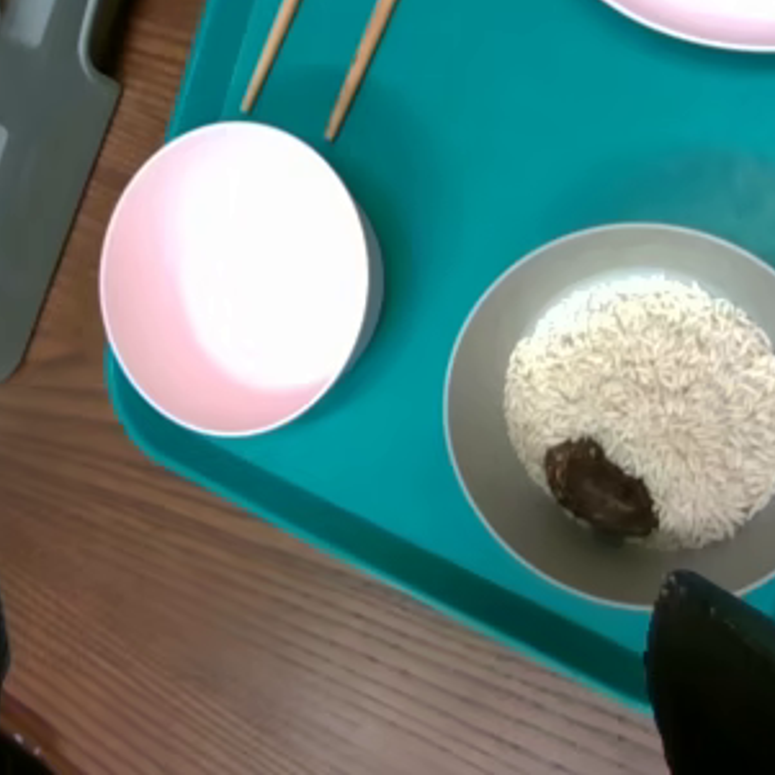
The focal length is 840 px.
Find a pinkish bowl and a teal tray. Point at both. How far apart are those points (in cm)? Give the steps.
Pinkish bowl: pixel (240, 258), depth ≈ 35.8 cm
Teal tray: pixel (549, 122), depth ≈ 31.3 cm
Gap across the image ≈ 13.0 cm
Depth gap = 35.8 - 31.3 = 4.5 cm
Distance = √(gap across the image² + depth gap²) = √(13.0² + 4.5²) = 13.8 cm
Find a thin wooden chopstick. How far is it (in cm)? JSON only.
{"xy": [356, 70], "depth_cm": 34.3}
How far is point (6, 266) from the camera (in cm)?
38.7
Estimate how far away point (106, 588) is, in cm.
40.5
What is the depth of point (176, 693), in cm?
38.7
